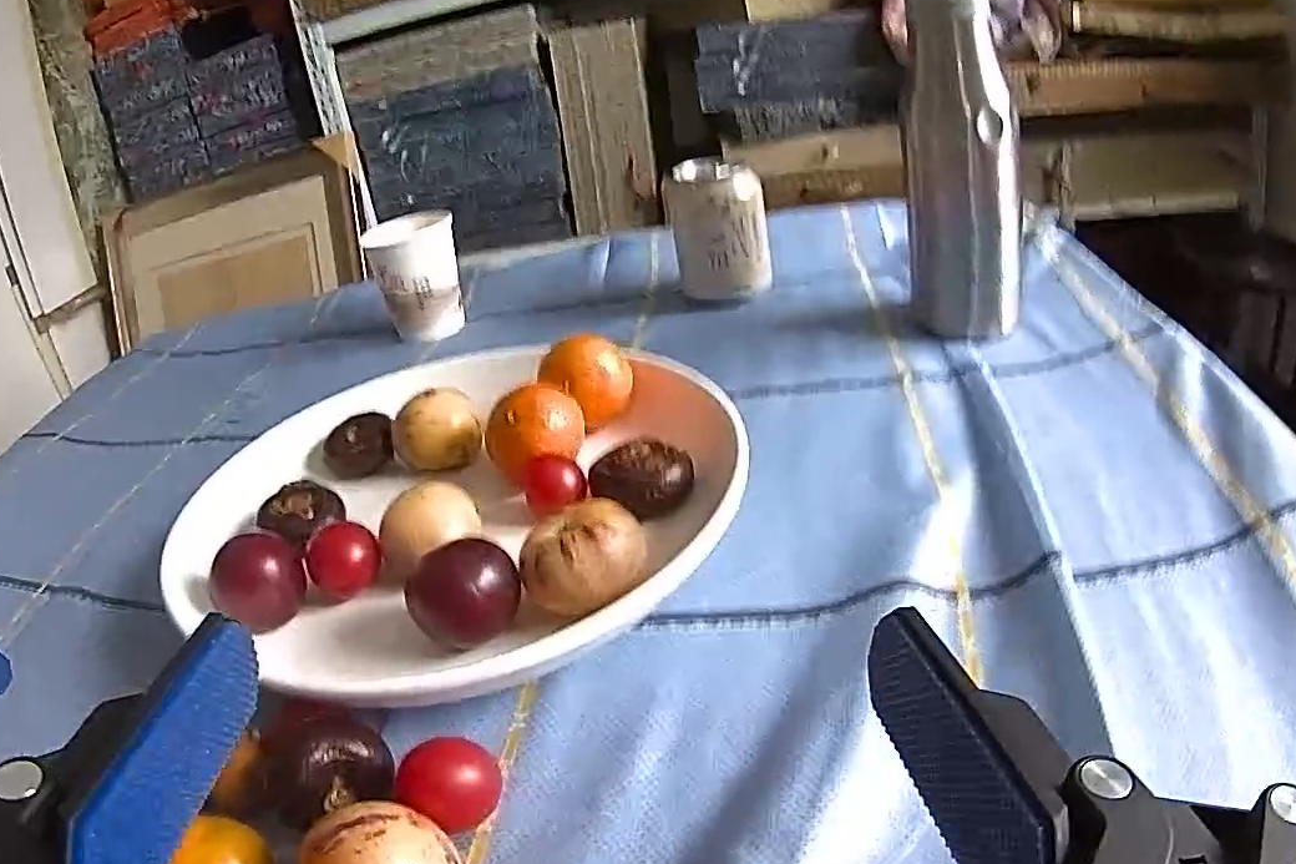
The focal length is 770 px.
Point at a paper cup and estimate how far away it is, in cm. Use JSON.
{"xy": [411, 252], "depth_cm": 54.5}
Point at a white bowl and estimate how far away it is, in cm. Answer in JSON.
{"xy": [357, 652], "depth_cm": 26.8}
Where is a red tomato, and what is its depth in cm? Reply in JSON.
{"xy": [452, 782], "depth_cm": 19.9}
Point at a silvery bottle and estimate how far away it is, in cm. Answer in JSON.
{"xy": [958, 117], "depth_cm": 35.6}
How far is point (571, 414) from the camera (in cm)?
34.4
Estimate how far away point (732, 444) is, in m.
0.30
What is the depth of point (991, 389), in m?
0.35
